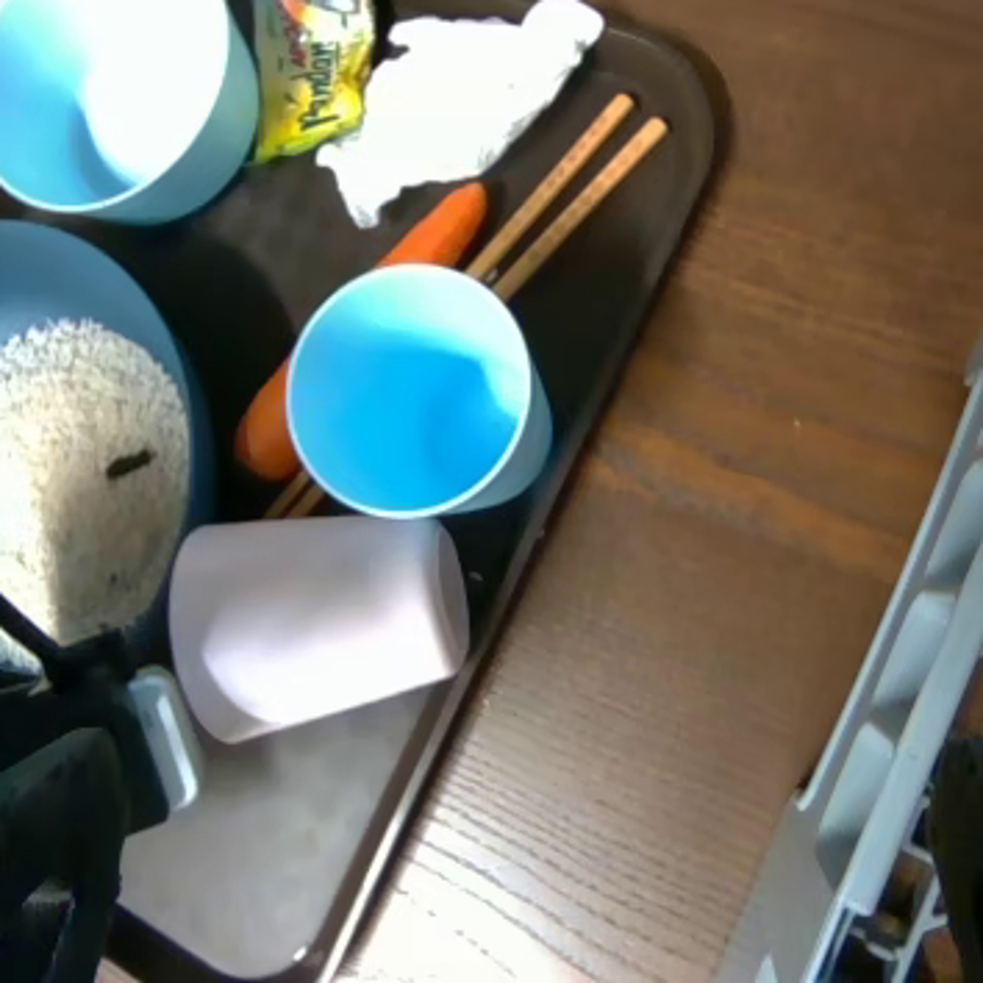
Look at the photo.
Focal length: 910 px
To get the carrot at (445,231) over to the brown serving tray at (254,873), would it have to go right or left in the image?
left
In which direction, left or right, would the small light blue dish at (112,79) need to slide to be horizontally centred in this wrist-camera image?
right
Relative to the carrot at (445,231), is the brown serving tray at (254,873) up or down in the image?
down
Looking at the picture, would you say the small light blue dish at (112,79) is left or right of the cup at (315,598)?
left
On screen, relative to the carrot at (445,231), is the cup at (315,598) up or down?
down
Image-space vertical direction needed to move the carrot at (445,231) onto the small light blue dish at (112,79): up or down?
up
